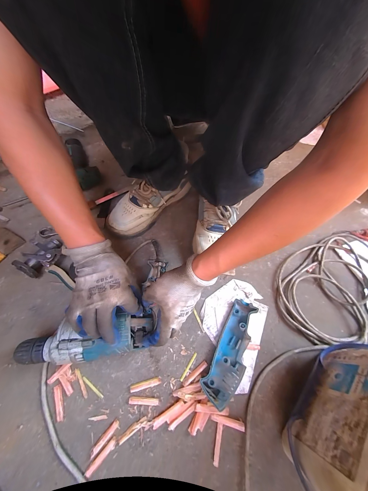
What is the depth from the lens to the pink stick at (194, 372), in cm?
32.5
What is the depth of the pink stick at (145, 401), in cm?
30.5
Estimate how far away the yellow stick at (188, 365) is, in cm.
33.2
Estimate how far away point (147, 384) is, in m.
0.32
